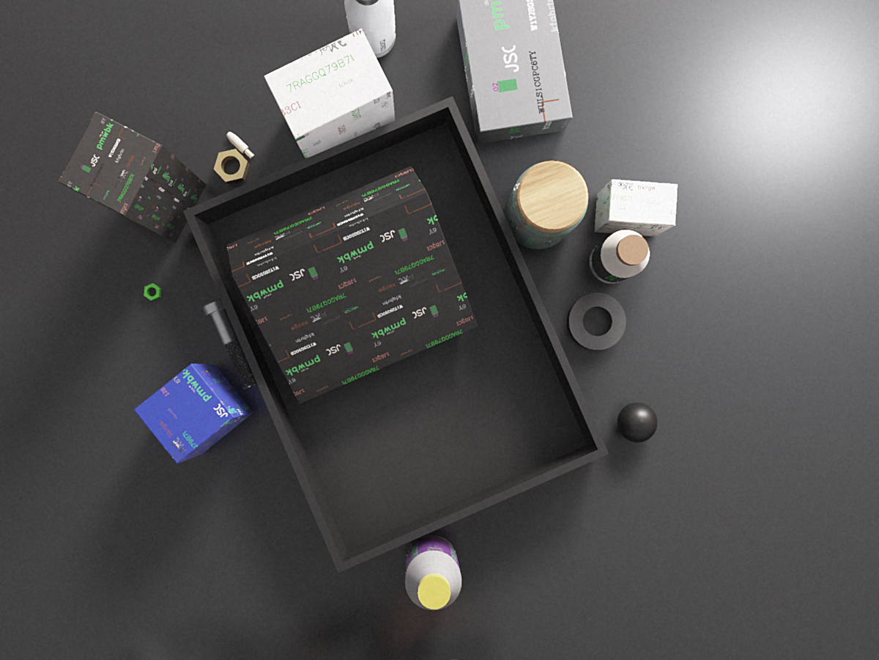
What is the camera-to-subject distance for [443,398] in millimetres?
1180

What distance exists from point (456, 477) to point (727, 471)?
0.296 m

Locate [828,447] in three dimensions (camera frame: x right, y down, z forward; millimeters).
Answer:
(425, 129, 1190)

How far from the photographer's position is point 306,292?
1059 millimetres

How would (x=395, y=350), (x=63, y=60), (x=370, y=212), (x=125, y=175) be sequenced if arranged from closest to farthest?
(x=125, y=175), (x=370, y=212), (x=395, y=350), (x=63, y=60)

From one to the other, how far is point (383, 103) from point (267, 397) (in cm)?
31.7

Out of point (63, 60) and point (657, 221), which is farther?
point (63, 60)

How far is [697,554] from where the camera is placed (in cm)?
118.3

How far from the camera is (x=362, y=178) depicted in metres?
1.187

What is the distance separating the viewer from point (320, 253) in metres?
1.042

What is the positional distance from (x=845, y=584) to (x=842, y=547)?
40 millimetres

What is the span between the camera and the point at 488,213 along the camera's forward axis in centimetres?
116.3

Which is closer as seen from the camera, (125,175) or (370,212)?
(125,175)

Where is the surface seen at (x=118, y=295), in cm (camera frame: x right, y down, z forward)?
(-34.9, -3.8, 118.0)

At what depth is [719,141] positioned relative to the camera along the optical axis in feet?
3.936

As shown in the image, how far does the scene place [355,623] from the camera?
3.846 ft

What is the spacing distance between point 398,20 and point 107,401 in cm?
52.3
